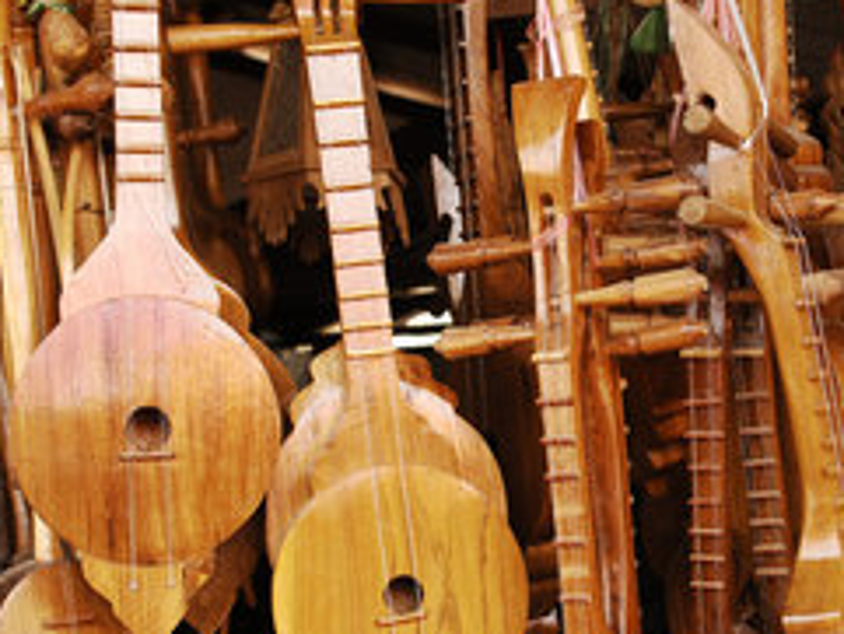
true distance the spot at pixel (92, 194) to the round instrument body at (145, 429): 0.31 metres
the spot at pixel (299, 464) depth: 1.40 metres
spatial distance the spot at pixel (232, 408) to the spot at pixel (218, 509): 0.07 metres
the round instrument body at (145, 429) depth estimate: 1.37 metres
